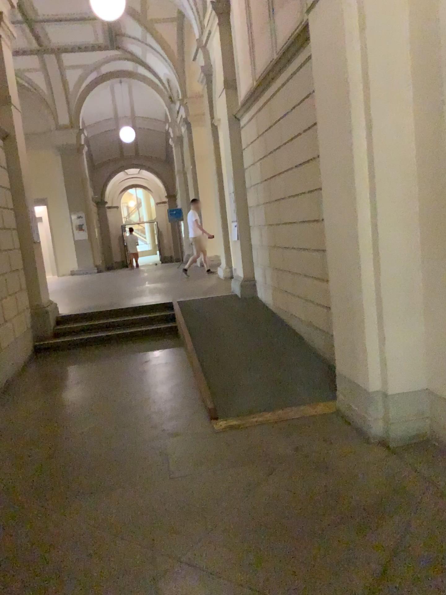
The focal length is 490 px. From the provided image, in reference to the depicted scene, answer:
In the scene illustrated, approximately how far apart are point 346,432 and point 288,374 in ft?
3.95

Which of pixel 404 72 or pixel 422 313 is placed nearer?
pixel 404 72

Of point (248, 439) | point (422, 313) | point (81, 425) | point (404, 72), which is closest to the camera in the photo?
point (404, 72)

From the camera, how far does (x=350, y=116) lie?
9.73 feet

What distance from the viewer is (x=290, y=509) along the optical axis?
2564 mm

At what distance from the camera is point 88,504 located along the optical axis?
2.81 metres

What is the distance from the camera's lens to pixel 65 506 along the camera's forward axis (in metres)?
2.81

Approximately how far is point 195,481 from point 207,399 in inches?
49.5

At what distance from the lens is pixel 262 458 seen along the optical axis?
3.16 m

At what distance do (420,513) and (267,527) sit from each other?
0.75 metres

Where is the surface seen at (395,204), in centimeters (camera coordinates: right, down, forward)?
(103, -55, 299)

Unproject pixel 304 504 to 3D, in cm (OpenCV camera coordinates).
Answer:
(42, 109, 259)

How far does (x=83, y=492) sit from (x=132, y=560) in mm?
776

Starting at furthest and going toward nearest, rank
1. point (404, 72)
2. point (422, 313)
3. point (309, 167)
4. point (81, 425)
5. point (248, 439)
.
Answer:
point (309, 167)
point (81, 425)
point (248, 439)
point (422, 313)
point (404, 72)

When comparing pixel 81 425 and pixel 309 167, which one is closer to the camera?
pixel 81 425

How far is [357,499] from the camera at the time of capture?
2.58 meters

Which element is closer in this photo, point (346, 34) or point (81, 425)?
point (346, 34)

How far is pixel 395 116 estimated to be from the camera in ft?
9.51

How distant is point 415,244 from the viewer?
119 inches

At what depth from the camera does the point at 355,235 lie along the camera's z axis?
3.12 meters

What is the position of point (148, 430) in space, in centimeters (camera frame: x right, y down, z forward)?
(-58, 103, 380)

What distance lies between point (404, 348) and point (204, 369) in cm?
212

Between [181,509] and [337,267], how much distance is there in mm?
1889
